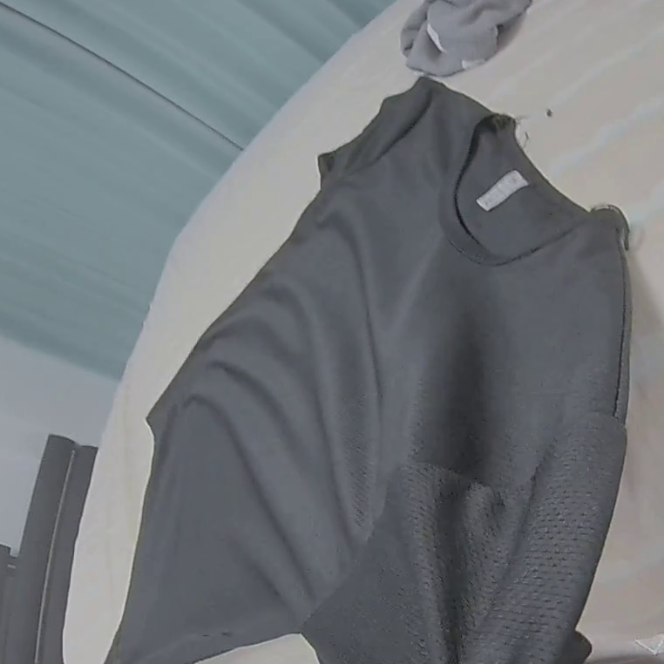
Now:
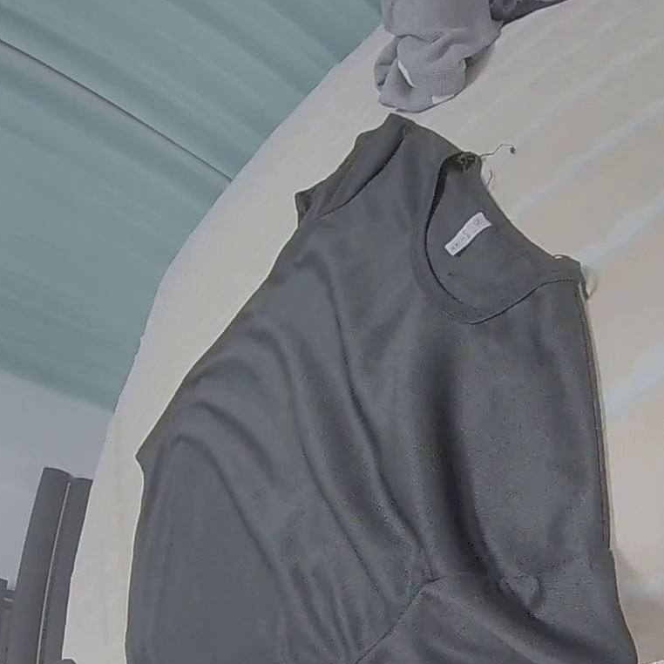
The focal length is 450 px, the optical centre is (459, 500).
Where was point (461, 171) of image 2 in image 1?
[495, 132]
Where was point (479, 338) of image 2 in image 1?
[511, 295]
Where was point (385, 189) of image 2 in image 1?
[414, 150]
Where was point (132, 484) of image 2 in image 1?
[141, 447]
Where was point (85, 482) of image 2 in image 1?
[91, 449]
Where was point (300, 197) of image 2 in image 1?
[322, 158]
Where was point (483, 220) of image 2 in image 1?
[518, 179]
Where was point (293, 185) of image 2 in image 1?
[315, 146]
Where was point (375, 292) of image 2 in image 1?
[403, 248]
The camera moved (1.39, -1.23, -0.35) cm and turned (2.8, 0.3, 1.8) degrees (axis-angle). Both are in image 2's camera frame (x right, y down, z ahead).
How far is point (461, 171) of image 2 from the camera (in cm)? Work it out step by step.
In image 1: (495, 132)
Lens distortion: too large to triangulate
Depth by eye ≈ 28.5 cm
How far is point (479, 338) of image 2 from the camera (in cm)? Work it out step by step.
In image 1: (511, 295)
Lens distortion: too large to triangulate
Depth by eye ≈ 22.5 cm
